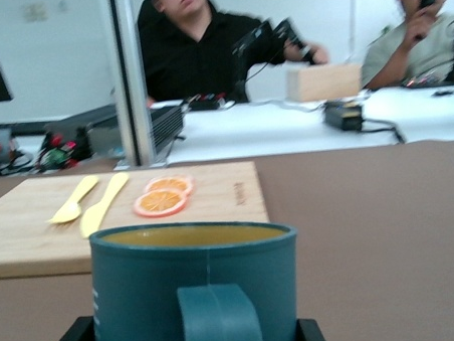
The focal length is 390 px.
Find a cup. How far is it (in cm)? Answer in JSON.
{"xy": [194, 299], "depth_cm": 10.5}
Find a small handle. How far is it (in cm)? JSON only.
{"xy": [223, 335], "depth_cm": 9.8}
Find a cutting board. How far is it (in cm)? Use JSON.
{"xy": [11, 241], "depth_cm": 37.1}
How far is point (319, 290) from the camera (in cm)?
28.8
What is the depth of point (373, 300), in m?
0.27
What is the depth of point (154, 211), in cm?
40.0
